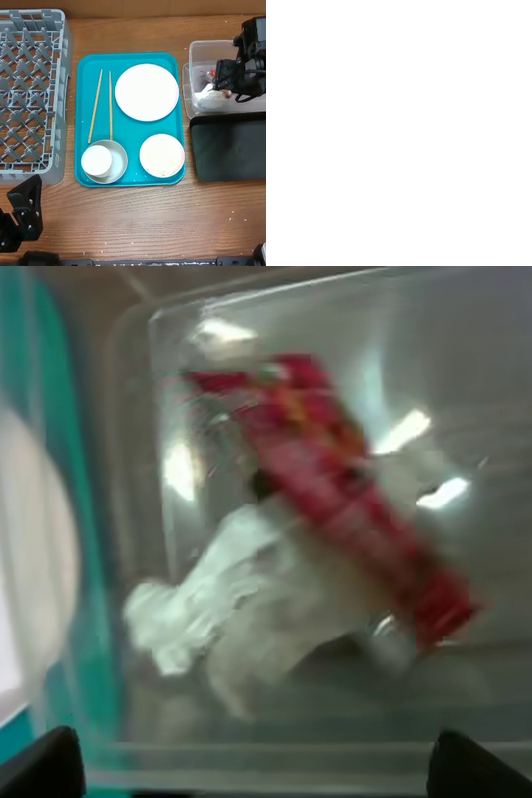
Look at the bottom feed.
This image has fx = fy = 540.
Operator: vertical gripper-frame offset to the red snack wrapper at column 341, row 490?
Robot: 2.2cm up.
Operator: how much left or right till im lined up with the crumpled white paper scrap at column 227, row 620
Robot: 0.9cm to the left.
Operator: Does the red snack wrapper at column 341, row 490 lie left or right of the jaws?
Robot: Right.
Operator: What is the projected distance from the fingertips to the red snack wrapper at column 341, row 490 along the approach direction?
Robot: Around 9.0cm.
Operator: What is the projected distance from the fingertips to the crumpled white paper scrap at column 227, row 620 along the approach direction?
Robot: Around 8.9cm.
